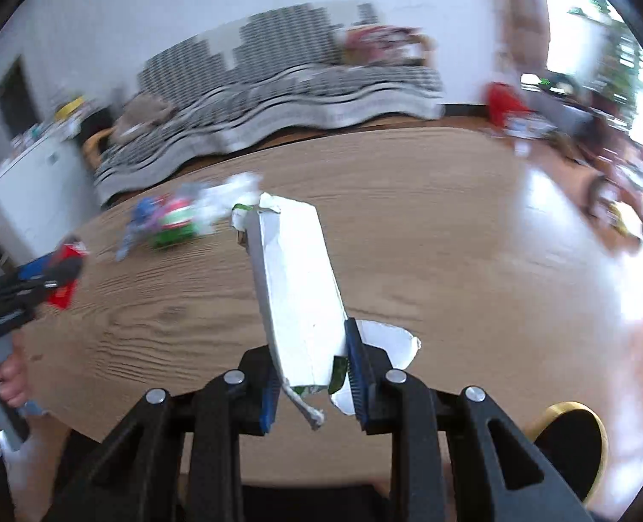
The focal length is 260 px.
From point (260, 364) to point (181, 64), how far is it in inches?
65.36

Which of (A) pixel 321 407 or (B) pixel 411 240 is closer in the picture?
(A) pixel 321 407

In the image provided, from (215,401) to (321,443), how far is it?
13.8 cm

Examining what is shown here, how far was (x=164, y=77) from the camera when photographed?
1.022 meters

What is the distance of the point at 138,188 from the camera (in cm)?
93.4

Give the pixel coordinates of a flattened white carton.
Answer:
(296,284)

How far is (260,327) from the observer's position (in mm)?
234

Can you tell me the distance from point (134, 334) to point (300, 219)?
27.2 cm

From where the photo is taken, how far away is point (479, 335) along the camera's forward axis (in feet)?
0.625

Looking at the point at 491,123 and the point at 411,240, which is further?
the point at 491,123

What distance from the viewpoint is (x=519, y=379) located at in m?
0.154

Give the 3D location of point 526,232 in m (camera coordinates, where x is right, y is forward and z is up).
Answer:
(0.258, 0.252, 0.037)

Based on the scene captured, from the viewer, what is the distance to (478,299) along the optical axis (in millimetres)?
212

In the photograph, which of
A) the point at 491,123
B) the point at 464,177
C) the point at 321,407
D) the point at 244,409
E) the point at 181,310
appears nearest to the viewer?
the point at 244,409

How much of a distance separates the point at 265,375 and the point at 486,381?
183mm

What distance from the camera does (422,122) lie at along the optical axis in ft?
3.099

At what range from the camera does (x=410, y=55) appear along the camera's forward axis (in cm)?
85.9

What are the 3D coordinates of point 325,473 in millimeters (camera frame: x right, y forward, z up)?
(4, 142, -152)
